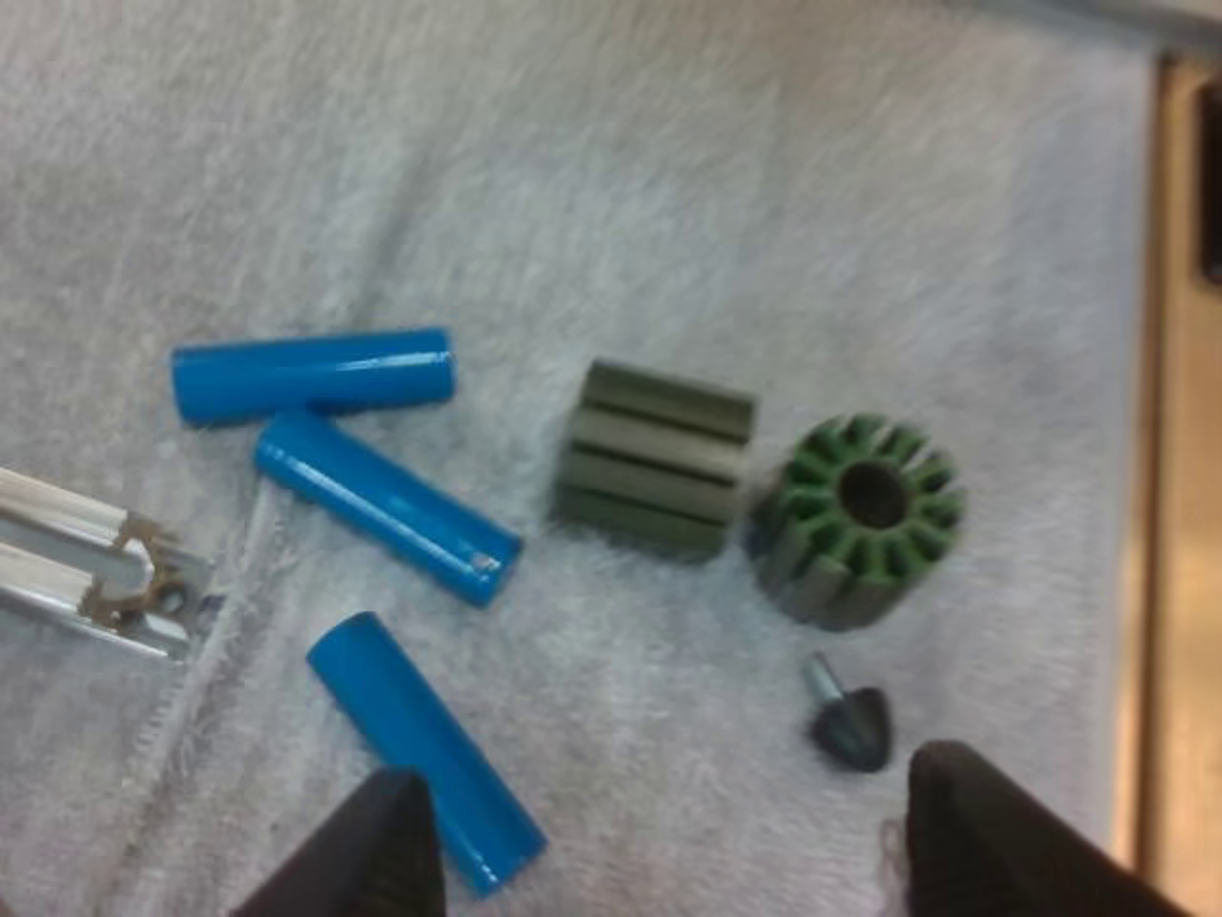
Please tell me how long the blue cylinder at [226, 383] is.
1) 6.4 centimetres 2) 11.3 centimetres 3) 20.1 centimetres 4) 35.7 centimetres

1

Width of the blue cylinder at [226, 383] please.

1.7 centimetres

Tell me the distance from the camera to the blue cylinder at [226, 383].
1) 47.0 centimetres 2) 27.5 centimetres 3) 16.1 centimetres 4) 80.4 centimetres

2

